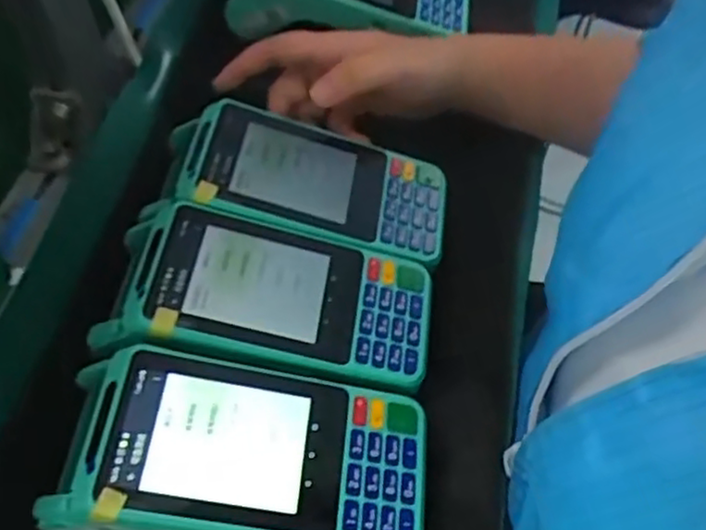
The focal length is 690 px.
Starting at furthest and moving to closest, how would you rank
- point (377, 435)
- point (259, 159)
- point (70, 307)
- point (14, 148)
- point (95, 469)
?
point (70, 307), point (14, 148), point (259, 159), point (377, 435), point (95, 469)

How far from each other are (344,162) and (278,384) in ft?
0.483

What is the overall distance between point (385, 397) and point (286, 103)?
0.210 metres

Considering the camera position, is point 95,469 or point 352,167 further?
point 352,167

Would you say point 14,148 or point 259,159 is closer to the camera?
point 259,159

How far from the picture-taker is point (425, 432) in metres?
0.328

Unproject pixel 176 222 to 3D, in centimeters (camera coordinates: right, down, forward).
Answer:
(-9.1, -2.2, 35.3)

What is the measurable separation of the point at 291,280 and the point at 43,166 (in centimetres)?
22.3

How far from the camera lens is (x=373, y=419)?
0.323 metres

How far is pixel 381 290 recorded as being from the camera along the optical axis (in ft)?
1.187

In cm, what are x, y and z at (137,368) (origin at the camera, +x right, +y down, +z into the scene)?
(-9.6, 4.6, 30.5)

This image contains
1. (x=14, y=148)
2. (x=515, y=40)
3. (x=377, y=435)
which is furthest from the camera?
(x=14, y=148)

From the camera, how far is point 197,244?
1.138 feet

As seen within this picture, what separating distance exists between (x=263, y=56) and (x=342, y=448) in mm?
240

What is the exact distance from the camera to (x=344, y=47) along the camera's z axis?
419mm

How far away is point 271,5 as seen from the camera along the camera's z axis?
0.488m

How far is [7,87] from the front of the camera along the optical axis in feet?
1.470

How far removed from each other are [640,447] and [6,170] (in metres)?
0.459

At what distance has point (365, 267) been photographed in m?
0.367

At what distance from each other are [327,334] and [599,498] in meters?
0.165

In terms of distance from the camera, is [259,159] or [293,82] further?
[293,82]

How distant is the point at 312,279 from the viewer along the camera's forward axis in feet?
1.159

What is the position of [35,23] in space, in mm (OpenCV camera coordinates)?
(-193, -146, 417)
